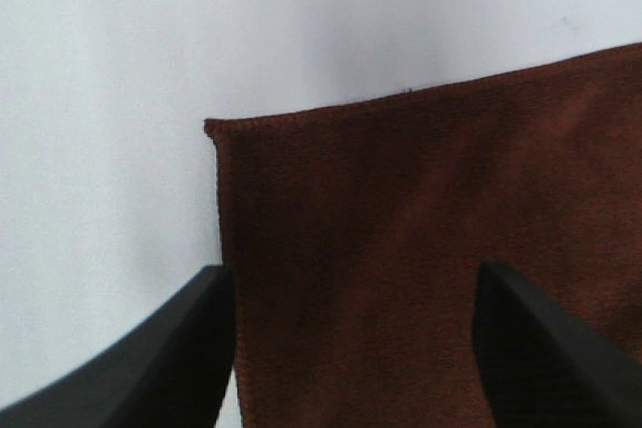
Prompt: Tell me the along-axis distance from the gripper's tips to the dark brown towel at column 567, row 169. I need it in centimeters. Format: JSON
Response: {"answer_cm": 7.7}

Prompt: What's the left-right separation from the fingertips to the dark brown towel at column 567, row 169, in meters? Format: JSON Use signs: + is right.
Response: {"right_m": 0.076}

